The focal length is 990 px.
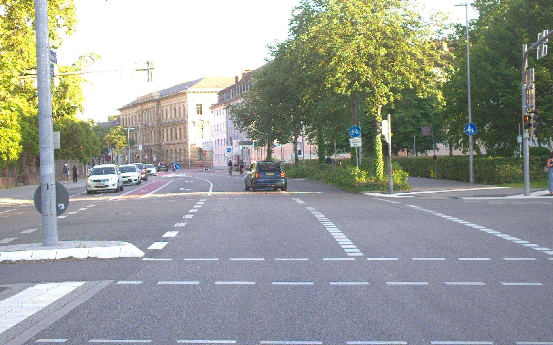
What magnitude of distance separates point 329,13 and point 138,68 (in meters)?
11.6

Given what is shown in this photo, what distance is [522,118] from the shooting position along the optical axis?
4692cm

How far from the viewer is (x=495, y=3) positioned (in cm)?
5566

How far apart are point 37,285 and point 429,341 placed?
225 inches

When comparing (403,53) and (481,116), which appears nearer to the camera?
(403,53)

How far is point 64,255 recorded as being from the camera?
15.5 meters

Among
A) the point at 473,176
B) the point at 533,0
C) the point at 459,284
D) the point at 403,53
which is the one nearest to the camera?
the point at 459,284

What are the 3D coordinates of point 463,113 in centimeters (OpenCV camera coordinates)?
(1016, -297, 5316)

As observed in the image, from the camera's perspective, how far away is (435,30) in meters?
42.5

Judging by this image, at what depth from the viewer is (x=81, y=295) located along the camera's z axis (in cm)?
1110

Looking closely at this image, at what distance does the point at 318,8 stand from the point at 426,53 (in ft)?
33.0

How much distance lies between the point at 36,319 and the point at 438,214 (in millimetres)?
17751

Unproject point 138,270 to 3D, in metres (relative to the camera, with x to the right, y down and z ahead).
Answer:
(-1.90, 1.40, 13.72)

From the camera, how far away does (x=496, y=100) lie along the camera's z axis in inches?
1972

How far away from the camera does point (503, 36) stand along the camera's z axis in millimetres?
47373

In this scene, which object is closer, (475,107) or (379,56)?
(379,56)

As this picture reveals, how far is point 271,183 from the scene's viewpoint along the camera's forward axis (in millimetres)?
47366

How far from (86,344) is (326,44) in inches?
1387

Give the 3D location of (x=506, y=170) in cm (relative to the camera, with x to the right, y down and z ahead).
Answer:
(1041, 4, 4432)

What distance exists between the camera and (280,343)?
322 inches

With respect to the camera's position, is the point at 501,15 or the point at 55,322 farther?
the point at 501,15

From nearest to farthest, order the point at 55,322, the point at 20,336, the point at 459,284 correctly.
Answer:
the point at 20,336 → the point at 55,322 → the point at 459,284

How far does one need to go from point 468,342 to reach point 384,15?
110 ft
